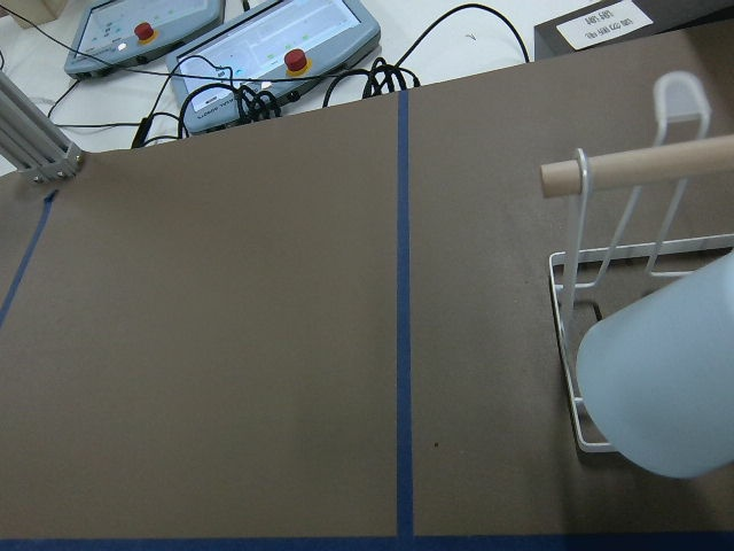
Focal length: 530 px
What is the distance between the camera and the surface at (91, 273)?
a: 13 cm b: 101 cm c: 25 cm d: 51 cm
d

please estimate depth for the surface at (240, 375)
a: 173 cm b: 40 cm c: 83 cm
b

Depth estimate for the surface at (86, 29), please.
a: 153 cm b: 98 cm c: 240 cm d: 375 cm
b

